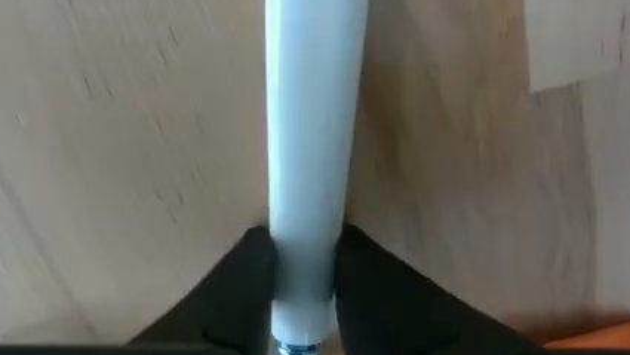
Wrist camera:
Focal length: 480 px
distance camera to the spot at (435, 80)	9.4 centimeters
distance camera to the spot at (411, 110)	9.6 centimeters
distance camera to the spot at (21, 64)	8.6 centimeters
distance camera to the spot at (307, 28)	8.0 centimeters
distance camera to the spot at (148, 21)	8.5 centimeters
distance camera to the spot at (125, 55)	8.7 centimeters
